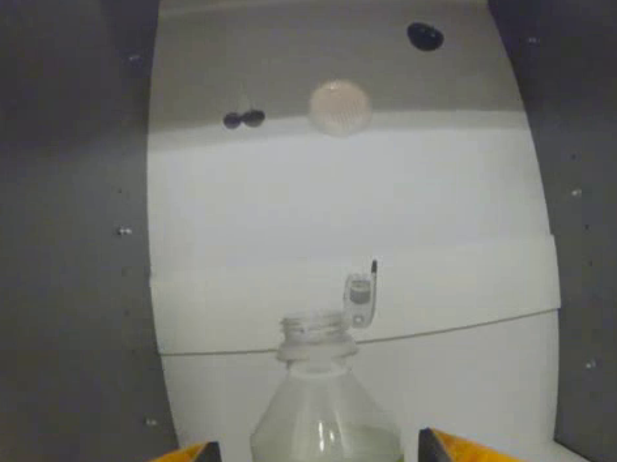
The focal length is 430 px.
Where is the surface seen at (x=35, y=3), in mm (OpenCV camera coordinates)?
(-142, -133, 151)

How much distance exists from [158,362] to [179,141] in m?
0.21

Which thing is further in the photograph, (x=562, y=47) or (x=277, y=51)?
(x=277, y=51)

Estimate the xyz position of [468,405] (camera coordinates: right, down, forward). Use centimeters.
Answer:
(13.4, 16.7, 30.6)

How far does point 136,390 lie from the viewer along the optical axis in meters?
0.25

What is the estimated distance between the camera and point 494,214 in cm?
32.6

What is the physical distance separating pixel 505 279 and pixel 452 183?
102 millimetres

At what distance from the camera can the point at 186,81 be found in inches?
13.43

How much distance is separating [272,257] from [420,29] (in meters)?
0.28

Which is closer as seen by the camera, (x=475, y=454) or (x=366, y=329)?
(x=475, y=454)

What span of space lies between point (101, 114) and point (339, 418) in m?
0.25

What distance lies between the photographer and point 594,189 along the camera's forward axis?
0.26 m

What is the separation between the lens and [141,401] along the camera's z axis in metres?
0.26

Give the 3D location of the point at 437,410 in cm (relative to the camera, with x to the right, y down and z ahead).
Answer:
(10.6, 16.9, 30.6)

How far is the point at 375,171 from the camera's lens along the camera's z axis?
0.33m

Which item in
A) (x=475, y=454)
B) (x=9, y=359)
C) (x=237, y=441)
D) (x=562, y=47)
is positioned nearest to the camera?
(x=475, y=454)

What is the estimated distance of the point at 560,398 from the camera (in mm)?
303

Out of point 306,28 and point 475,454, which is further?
point 306,28

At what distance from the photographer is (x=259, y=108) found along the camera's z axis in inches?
13.30

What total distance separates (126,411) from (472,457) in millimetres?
214

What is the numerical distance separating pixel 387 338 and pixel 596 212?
0.20 metres

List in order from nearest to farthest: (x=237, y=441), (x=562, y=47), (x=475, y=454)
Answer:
(x=475, y=454)
(x=562, y=47)
(x=237, y=441)

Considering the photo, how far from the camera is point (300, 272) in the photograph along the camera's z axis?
1.050 feet
